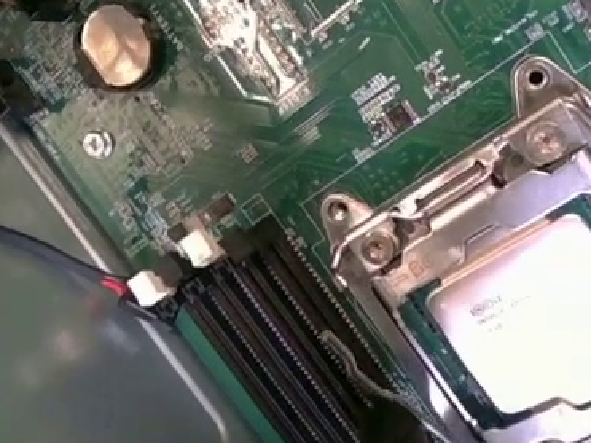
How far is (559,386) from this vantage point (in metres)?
0.146

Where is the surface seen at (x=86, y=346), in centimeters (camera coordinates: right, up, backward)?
(-5.3, -3.2, -16.2)

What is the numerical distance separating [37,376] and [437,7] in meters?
0.124

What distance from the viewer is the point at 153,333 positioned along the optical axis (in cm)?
18.2

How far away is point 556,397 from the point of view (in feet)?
0.482

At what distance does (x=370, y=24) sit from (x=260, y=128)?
3.7 cm

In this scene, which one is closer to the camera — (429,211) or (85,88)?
(429,211)

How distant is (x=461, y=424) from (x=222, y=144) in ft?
0.321

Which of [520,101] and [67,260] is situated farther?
[67,260]

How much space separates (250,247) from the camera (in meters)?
0.151

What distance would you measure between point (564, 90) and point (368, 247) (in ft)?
0.190

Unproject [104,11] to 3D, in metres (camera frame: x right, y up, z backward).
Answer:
(-0.047, 0.052, -0.163)

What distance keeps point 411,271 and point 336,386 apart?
4.2cm

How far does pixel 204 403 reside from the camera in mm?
182

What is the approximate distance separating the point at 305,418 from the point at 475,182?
0.083 metres

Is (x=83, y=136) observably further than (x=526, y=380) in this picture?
Yes

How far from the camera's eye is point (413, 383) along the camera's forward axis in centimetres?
16.5

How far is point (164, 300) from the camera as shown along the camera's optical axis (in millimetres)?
167

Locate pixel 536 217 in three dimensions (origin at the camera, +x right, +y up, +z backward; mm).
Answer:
(54, 1, -137)

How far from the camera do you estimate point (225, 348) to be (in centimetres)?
17.8

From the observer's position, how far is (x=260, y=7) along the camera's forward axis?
0.155 meters
